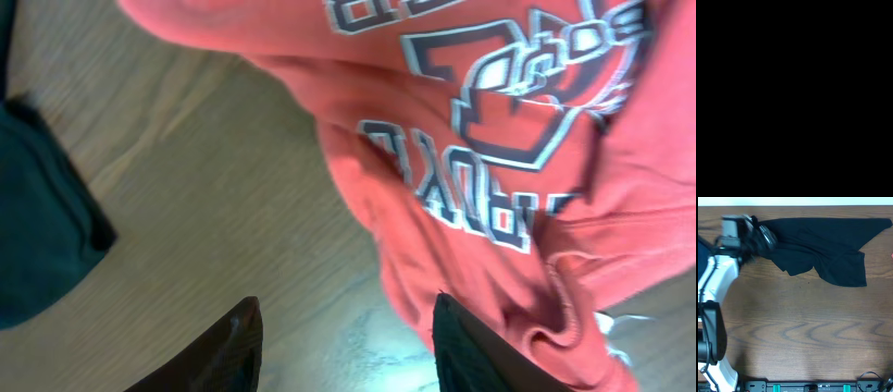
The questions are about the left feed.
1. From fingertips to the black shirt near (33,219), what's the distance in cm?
I estimate 31.7 cm.
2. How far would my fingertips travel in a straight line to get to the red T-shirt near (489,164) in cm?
I estimate 12.4 cm.
